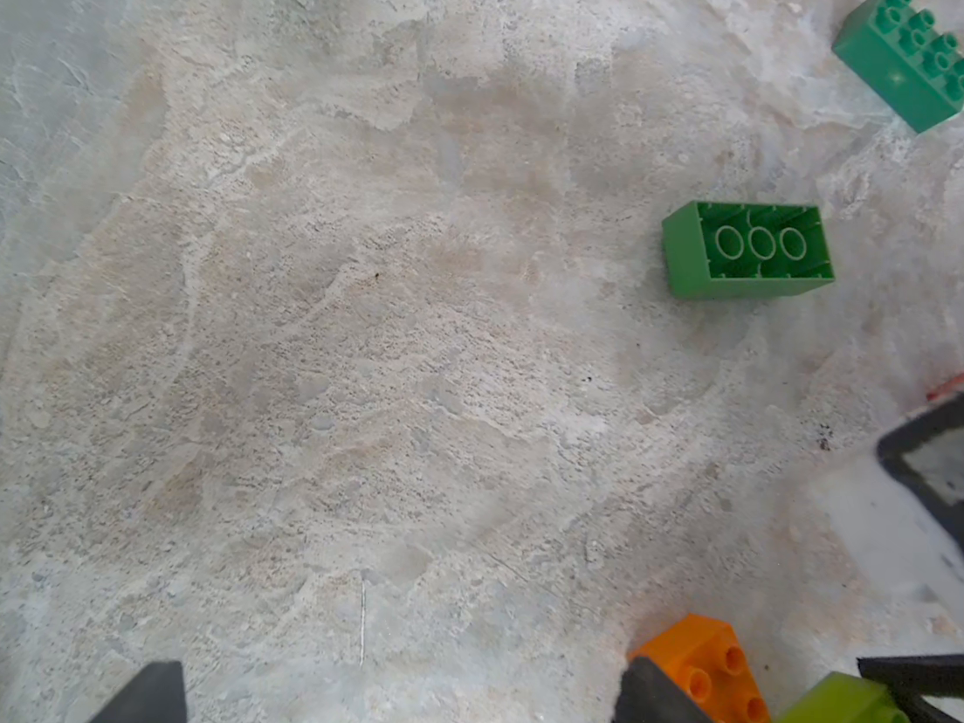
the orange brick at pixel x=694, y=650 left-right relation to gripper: Right
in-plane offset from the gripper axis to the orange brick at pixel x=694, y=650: Right by 3.8 in / down by 3.2 in
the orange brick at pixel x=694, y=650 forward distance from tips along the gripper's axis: 2.6 in
